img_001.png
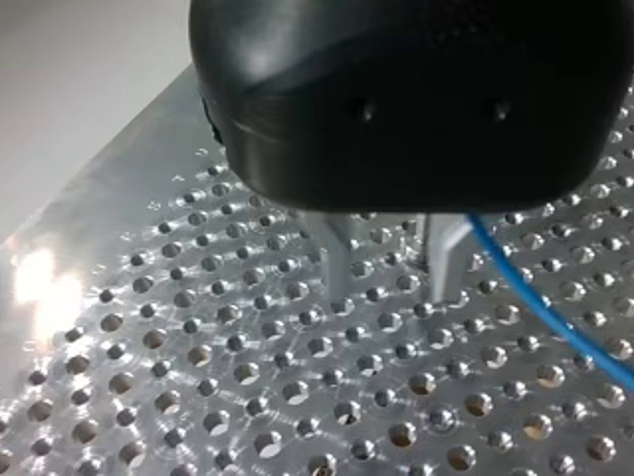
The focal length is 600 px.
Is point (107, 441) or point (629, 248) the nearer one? point (107, 441)
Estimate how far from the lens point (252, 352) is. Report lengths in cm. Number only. 22.5
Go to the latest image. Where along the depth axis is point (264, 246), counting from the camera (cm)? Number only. 25.9
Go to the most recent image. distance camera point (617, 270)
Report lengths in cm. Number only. 23.4
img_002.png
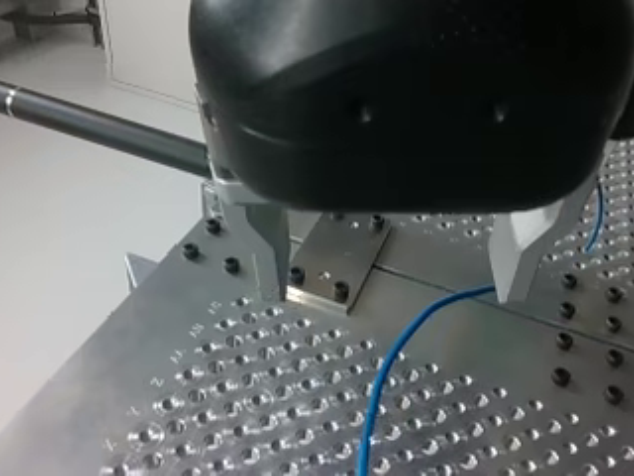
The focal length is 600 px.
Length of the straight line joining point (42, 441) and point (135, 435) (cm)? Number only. 4.1
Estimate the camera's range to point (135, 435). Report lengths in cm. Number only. 29.2
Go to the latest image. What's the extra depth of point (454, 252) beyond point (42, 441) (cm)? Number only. 13.8
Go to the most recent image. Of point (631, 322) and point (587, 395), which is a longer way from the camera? point (631, 322)
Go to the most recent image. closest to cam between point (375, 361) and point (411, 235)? point (375, 361)
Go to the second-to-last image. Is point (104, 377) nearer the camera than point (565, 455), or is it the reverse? point (565, 455)
